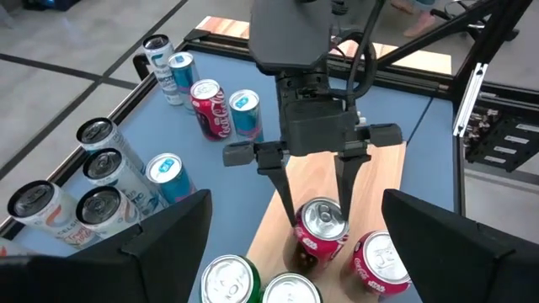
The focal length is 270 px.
<question>From the fingertips, how far forward (along the gripper axis) is the upright red cola can at (320, 227)? Give it in centimeters. Format: JSON</question>
<answer>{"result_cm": 15.1}</answer>
<question>Gripper needs to go left or right to reach the upright red cola can at (320, 227)? Format: JSON</question>
<answer>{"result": "right"}</answer>
